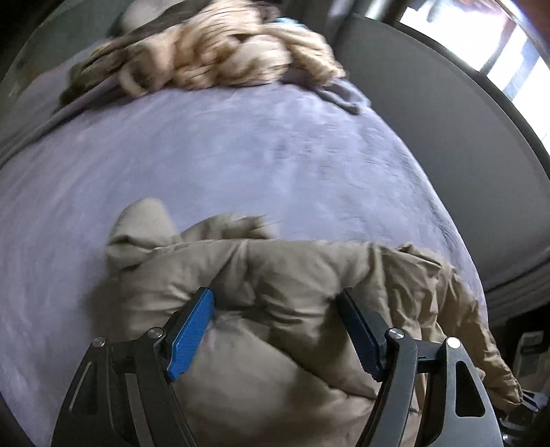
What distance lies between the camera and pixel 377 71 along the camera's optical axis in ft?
2.321

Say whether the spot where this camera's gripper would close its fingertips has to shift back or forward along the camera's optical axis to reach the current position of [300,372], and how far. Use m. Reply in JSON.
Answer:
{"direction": "back", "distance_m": 0.029}

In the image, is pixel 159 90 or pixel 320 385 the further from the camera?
pixel 159 90

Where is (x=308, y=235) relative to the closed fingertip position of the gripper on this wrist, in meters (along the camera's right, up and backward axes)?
(0.038, 0.034, -0.122)

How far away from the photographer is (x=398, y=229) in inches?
12.14

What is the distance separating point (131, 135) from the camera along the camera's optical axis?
0.294 metres

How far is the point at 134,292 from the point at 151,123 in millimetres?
368

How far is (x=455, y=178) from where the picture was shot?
23.80 inches

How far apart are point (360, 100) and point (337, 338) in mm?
618

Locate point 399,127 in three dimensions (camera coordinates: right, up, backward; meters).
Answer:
(0.559, 0.490, -0.756)

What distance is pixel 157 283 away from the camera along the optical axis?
0.106m

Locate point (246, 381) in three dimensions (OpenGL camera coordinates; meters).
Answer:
(-0.017, -0.079, -0.095)

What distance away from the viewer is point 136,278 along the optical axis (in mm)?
107

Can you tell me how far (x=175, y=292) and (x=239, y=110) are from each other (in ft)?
1.277

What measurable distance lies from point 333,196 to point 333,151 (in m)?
0.116

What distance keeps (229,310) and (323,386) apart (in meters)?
0.073

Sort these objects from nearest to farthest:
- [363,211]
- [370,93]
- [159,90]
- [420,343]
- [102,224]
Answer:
1. [420,343]
2. [102,224]
3. [363,211]
4. [159,90]
5. [370,93]

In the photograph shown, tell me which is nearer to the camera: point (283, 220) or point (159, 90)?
point (283, 220)

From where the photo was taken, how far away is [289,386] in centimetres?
9.5

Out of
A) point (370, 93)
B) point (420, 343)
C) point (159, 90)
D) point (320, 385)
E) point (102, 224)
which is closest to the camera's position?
point (420, 343)

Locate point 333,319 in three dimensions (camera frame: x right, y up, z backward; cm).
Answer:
(3.3, -4.8, -11.2)

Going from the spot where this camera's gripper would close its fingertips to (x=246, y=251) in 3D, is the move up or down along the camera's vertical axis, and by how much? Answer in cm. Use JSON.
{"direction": "up", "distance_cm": 2.5}

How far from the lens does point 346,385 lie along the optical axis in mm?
93

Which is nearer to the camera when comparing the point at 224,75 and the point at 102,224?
the point at 102,224

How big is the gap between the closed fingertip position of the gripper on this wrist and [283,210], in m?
0.162

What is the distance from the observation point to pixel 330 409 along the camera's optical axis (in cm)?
8.6
